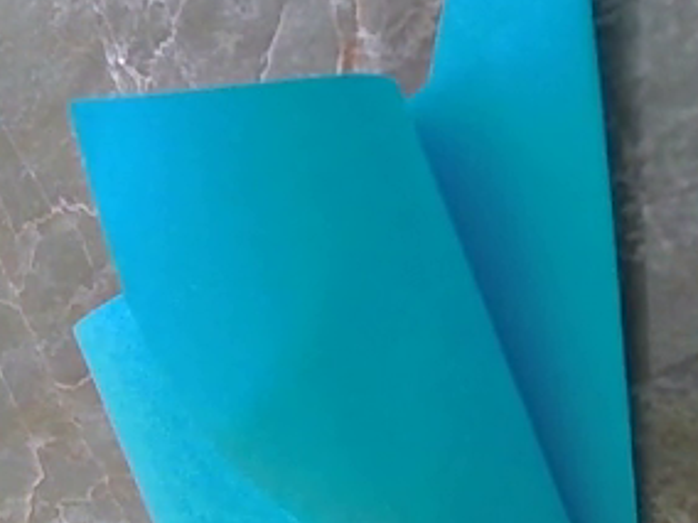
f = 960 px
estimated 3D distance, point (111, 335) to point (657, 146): 7 cm
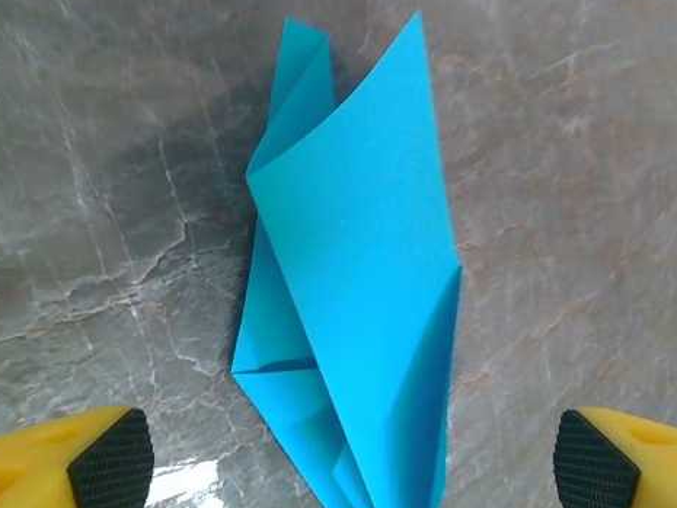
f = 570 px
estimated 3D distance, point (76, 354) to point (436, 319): 11 cm
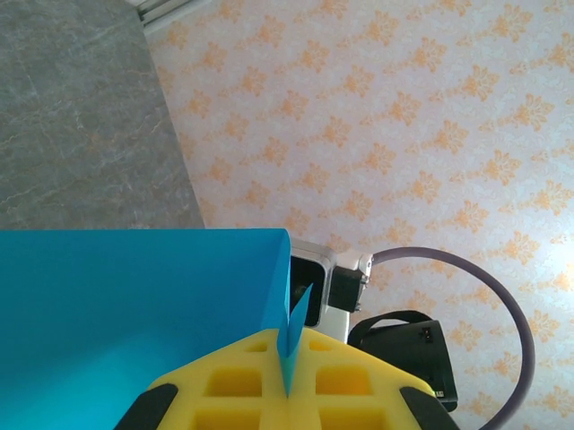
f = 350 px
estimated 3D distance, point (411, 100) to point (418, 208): 19 cm
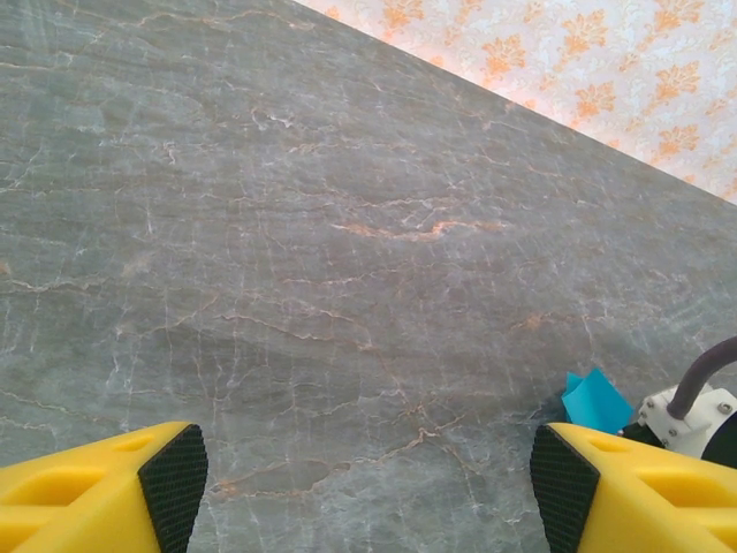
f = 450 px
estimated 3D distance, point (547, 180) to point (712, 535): 51 cm
